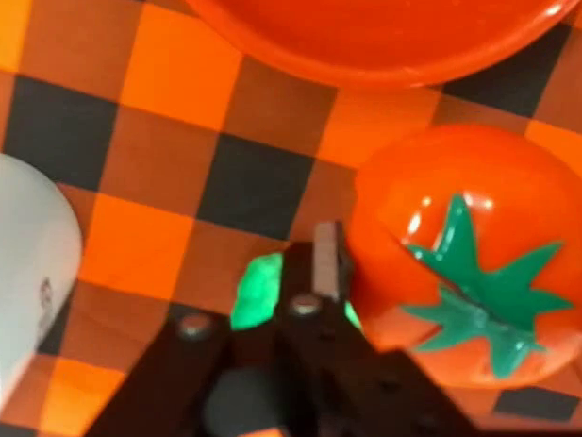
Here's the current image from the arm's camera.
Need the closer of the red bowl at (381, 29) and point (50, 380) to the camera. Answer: red bowl at (381, 29)
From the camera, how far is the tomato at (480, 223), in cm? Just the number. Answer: 14.1
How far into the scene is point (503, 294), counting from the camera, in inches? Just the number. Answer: 5.6
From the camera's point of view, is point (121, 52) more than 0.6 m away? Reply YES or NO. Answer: NO.
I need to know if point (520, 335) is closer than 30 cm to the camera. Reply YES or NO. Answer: YES.
